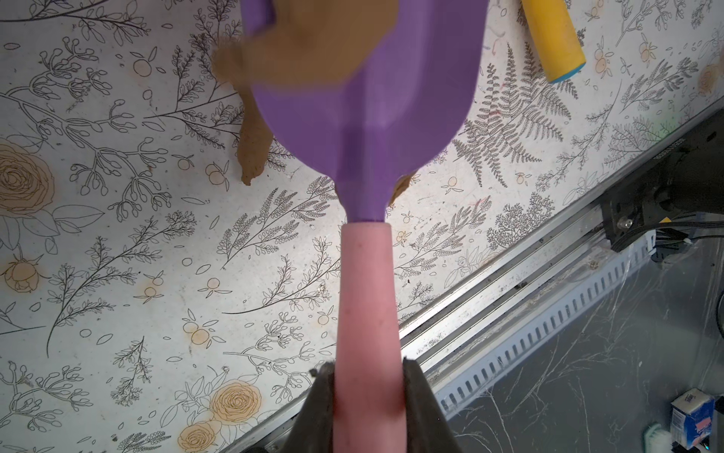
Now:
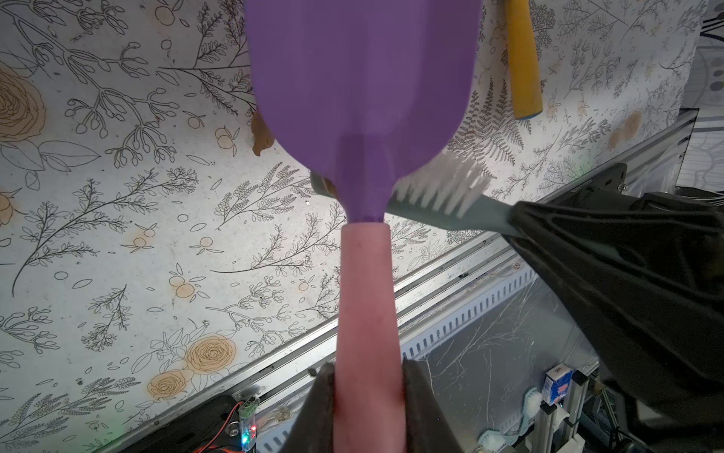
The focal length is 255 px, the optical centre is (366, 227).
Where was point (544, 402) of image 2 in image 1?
[678, 444]
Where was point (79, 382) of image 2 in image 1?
[114, 438]
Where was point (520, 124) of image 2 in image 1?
[560, 89]
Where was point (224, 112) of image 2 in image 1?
[211, 148]
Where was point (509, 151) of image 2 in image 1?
[552, 124]
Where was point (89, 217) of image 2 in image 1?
[102, 273]
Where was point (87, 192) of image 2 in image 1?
[97, 249]
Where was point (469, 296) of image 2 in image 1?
[533, 310]
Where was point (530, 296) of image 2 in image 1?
[623, 302]
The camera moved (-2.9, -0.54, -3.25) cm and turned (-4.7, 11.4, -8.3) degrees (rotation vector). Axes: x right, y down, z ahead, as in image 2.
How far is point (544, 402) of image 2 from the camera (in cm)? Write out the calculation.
In image 1: (678, 444)
Lens distortion: small, but non-square pixels can throw off triangulation
Depth ~ 60.1 cm
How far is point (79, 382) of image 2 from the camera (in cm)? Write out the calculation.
In image 1: (114, 438)
Lens distortion: small, but non-square pixels can throw off triangulation
Depth ~ 19.4 cm
